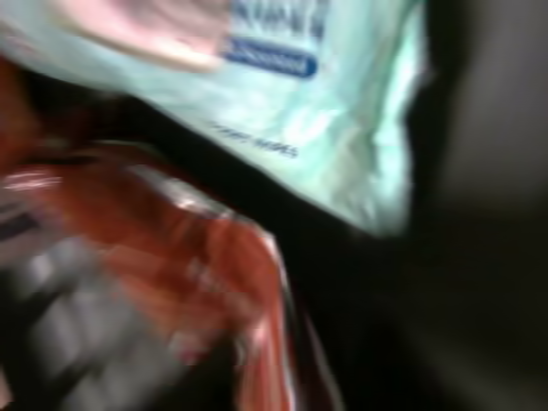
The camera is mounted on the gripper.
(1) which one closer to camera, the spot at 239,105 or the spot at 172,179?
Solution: spot at 239,105
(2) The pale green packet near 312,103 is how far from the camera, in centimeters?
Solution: 7.3
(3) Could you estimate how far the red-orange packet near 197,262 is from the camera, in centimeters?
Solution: 10.5
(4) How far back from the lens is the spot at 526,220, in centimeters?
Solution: 10.0
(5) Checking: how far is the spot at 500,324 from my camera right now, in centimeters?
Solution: 10.9
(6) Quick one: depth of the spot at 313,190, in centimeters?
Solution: 8.5
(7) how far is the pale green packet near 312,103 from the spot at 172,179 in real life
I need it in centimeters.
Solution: 5.5
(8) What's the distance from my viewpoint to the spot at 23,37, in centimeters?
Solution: 9.4
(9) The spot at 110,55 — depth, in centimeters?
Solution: 8.4
